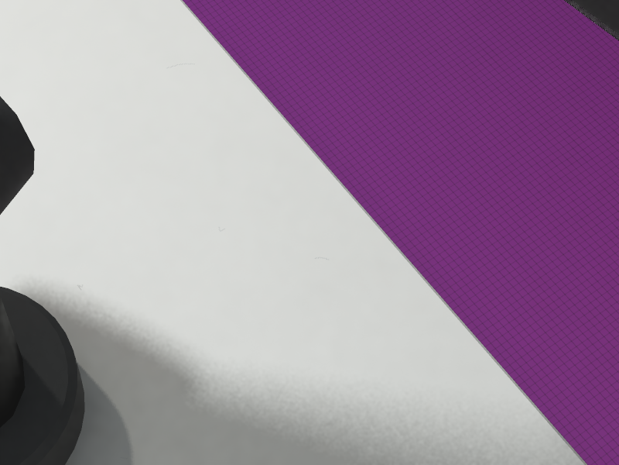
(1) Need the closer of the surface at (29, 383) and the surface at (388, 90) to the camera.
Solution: The surface at (29, 383)
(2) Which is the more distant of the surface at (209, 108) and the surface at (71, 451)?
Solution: The surface at (209, 108)
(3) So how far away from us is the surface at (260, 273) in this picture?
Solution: Approx. 784 millimeters
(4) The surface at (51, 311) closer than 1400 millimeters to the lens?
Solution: Yep
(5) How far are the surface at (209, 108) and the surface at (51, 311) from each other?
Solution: Approx. 155 millimeters
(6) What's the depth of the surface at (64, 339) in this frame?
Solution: Approx. 726 millimeters
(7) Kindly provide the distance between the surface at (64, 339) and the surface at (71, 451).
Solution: Approx. 55 millimeters
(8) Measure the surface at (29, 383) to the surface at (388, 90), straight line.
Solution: Approx. 1389 millimeters
